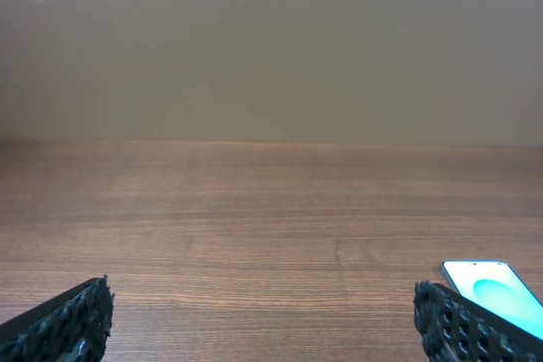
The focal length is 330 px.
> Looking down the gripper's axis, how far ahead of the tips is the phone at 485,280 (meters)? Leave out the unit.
0.175
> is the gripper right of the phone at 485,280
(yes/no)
No
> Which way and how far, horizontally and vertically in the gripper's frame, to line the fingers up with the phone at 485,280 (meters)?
right by 0.214; down by 0.156
